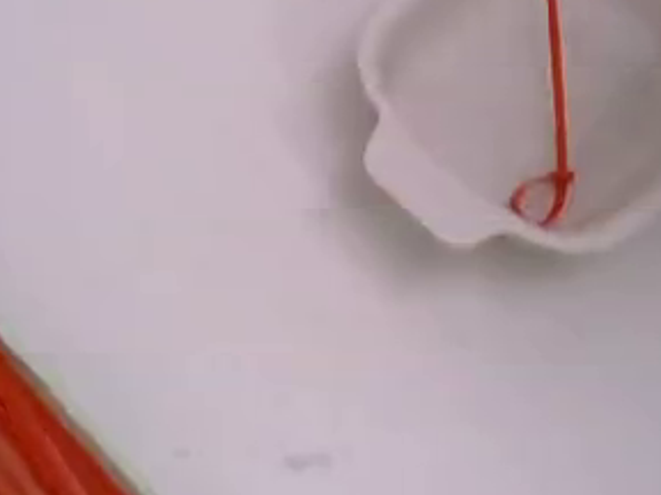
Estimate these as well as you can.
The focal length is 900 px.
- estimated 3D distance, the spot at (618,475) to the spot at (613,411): 2.5 centimeters
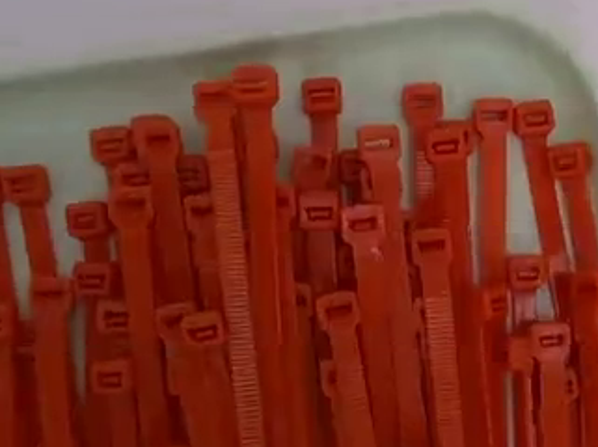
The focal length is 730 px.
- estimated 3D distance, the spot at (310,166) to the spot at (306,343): 4.1 centimeters
